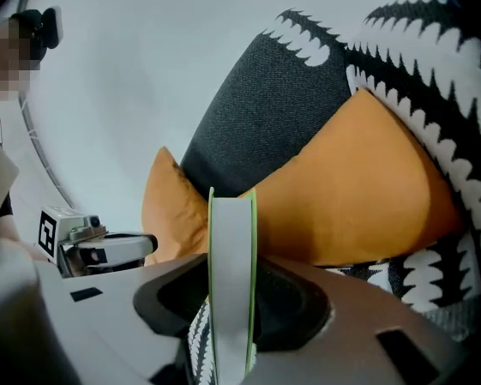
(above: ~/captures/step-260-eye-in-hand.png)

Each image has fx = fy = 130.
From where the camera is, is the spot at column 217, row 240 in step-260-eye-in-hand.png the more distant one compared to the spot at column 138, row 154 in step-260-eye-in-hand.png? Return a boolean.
false

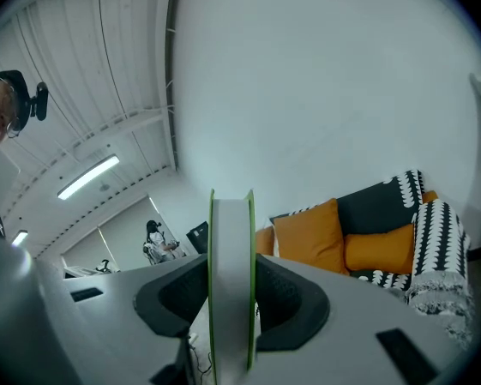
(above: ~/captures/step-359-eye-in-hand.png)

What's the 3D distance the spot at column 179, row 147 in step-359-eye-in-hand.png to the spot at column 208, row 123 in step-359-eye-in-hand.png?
distance from the spot at column 179, row 147 in step-359-eye-in-hand.png to the spot at column 208, row 123 in step-359-eye-in-hand.png is roughly 45.2 inches

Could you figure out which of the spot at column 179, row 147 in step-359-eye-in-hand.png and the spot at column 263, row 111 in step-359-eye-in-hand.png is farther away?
Of the spot at column 179, row 147 in step-359-eye-in-hand.png and the spot at column 263, row 111 in step-359-eye-in-hand.png, the camera is farther from the spot at column 179, row 147 in step-359-eye-in-hand.png.

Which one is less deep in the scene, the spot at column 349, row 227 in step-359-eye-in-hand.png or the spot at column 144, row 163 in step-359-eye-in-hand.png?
Depth-wise, of the spot at column 349, row 227 in step-359-eye-in-hand.png and the spot at column 144, row 163 in step-359-eye-in-hand.png, the nearer is the spot at column 349, row 227 in step-359-eye-in-hand.png.

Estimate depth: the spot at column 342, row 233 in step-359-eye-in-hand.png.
The distance from the camera to the spot at column 342, row 233 in step-359-eye-in-hand.png is 21.4 inches.

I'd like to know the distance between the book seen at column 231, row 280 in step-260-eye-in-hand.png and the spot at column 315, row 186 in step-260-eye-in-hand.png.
The estimated distance from the spot at column 315, row 186 in step-260-eye-in-hand.png to the book seen at column 231, row 280 in step-260-eye-in-hand.png is 4.3 inches.

